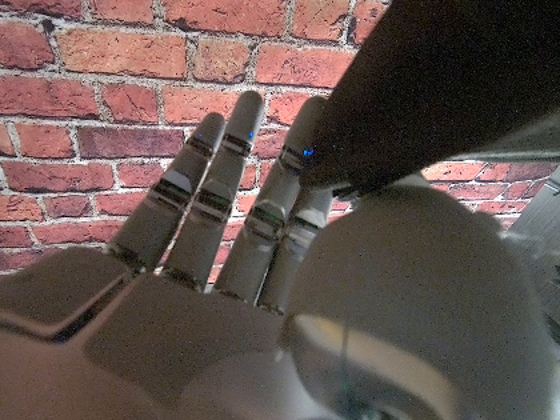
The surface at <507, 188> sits 91.6 centimeters from the camera.
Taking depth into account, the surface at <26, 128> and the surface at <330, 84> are 52.9 centimeters apart.
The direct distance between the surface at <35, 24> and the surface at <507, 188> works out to 113.1 centimeters.
